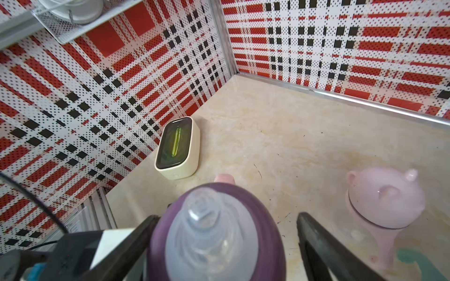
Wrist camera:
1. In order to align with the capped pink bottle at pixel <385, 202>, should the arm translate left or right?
right
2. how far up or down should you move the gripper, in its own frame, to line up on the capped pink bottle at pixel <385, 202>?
2.2in down
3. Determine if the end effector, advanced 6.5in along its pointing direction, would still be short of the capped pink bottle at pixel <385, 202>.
nope
